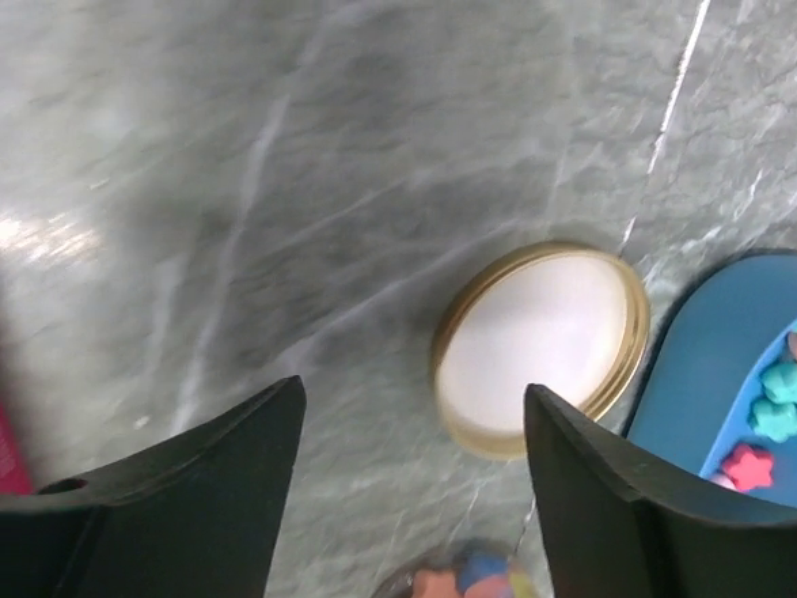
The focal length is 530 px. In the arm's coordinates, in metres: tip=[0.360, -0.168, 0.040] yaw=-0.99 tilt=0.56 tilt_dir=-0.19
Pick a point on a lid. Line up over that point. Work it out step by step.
Lid: at (553, 315)
Spot straight below the gripper: (380, 346)
Error right in the image ≈ 0.064 m
Error up in the image ≈ 0.000 m
Image right, in the arm's axes = (cos(yaw), sin(yaw)) = (cos(-0.99), sin(-0.99)) = (0.549, -0.836)
Image up, in the arm's axes = (-sin(yaw), cos(yaw)) = (0.836, 0.549)
Move = error right × image right + error up × image up = 0.064 × (0.549, -0.836) + 0.000 × (0.836, 0.549) = (0.035, -0.054) m
Goal = tip + move = (0.360, -0.168) + (0.035, -0.054) = (0.395, -0.222) m
Length of the move = √(0.035² + (-0.054)²) = 0.064 m
Lined up to begin with (within 0.02 m)? 0.064 ≥ 0.02, so no
